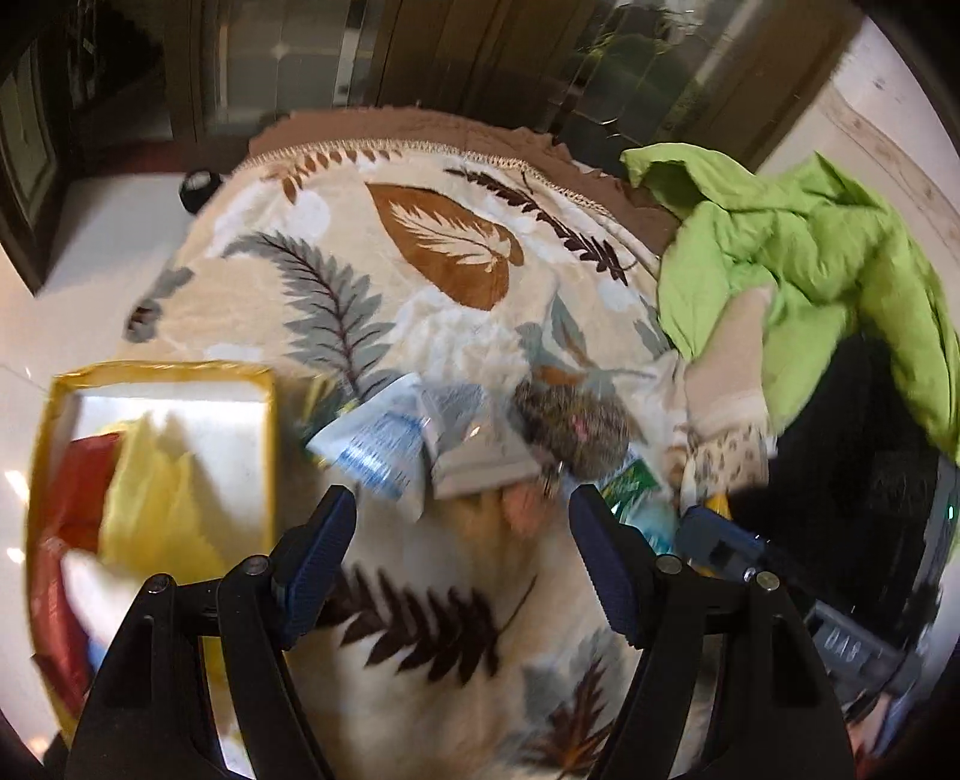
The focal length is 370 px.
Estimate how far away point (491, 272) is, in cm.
28.2
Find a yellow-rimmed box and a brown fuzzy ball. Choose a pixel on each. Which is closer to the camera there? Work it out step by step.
Yellow-rimmed box: pixel (161, 374), depth ≈ 15.3 cm
Brown fuzzy ball: pixel (570, 426), depth ≈ 21.7 cm
Comparison: 15.3 < 21.7
Closer: yellow-rimmed box
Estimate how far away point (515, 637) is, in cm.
19.0
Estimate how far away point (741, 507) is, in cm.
25.1
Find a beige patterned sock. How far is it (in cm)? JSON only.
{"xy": [731, 432], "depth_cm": 27.1}
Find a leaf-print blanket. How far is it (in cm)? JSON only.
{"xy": [419, 239], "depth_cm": 28.1}
